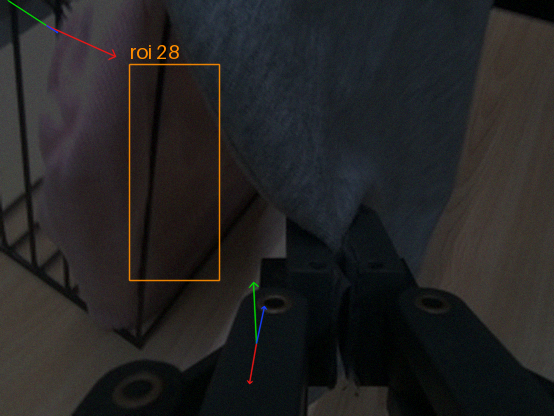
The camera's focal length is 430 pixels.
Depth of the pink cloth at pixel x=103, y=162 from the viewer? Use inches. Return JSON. {"estimate_in": 6.6}
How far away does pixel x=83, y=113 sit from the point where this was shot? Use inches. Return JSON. {"estimate_in": 6.2}
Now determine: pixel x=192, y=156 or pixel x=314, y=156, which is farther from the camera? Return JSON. {"estimate": "pixel x=192, y=156"}
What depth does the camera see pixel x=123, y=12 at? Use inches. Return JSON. {"estimate_in": 5.8}
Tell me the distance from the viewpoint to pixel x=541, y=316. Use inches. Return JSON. {"estimate_in": 11.2}
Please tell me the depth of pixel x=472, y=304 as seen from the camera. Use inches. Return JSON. {"estimate_in": 11.3}
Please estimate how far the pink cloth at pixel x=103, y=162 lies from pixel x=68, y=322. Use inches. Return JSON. {"estimate_in": 6.5}
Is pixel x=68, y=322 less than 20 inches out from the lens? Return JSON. {"estimate": true}
